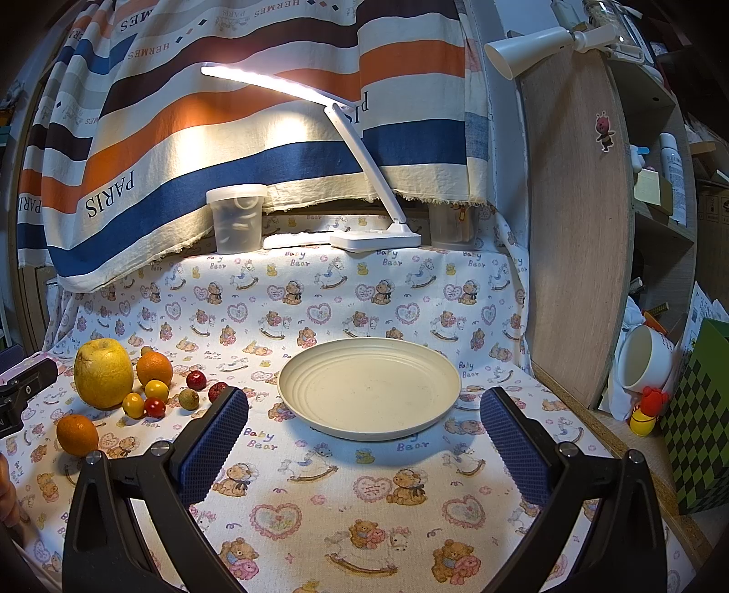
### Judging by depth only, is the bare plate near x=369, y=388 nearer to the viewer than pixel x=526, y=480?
no

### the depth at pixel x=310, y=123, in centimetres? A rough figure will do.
I'd estimate 38 cm.

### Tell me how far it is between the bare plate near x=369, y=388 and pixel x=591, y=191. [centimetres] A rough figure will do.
Somewhere around 36 cm.

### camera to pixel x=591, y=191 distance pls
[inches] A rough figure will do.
The camera is 9 in from pixel x=591, y=191.

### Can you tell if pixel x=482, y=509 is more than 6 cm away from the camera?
yes

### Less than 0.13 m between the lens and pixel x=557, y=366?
no

